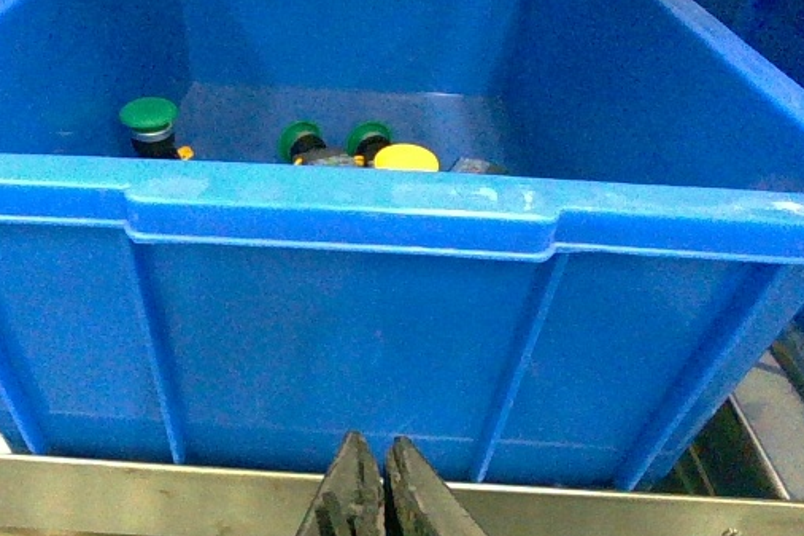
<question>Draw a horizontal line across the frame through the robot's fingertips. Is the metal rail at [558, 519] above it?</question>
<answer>No.</answer>
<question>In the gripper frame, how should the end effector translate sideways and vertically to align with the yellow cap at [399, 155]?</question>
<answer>5 cm right, 5 cm down.</answer>
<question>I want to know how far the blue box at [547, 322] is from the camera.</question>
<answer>22 cm.</answer>
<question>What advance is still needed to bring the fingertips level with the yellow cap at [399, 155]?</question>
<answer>33 cm.</answer>
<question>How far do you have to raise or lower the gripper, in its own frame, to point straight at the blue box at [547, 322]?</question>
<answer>4 cm down.</answer>
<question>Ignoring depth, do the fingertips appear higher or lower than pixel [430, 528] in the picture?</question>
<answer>Higher.</answer>
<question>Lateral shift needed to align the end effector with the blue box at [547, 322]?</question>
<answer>7 cm right.</answer>
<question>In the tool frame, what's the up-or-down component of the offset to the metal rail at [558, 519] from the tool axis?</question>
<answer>14 cm down.</answer>
